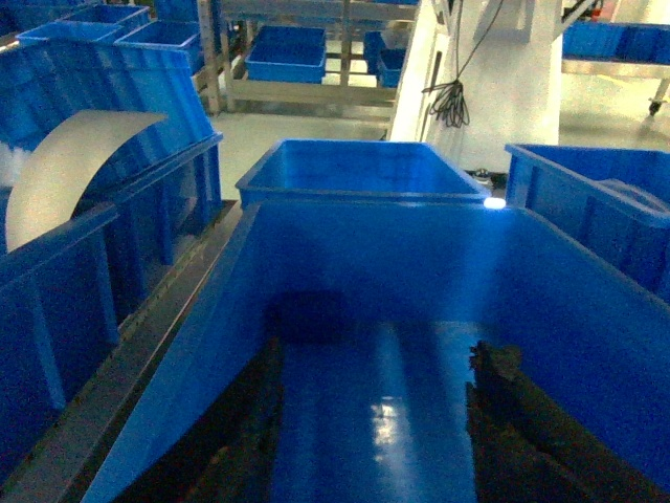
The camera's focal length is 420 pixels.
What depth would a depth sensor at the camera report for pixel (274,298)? about 52.2 cm
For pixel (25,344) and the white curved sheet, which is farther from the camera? the white curved sheet
